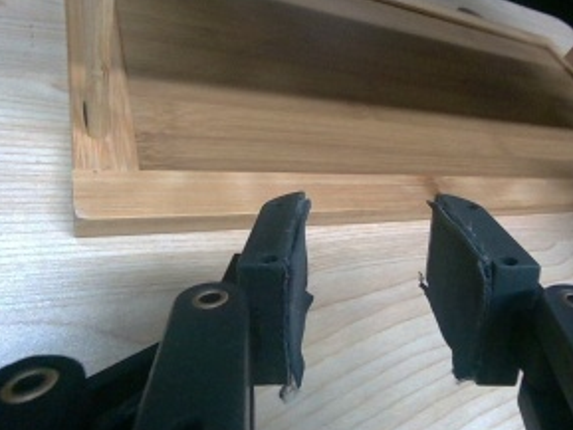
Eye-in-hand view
Are the camera and the bottom shelf at (355, 137) separated by more than 500 millimeters?
no
Are the camera and the spot at pixel (112, 183) separated by more than 300 millimeters?
no
Can you tell how far the spot at pixel (367, 100) is from the camera (millimeters)? Digits only.
240
Could you estimate how far the spot at pixel (445, 403) is from the camera (millimeters)? Digits only.
145
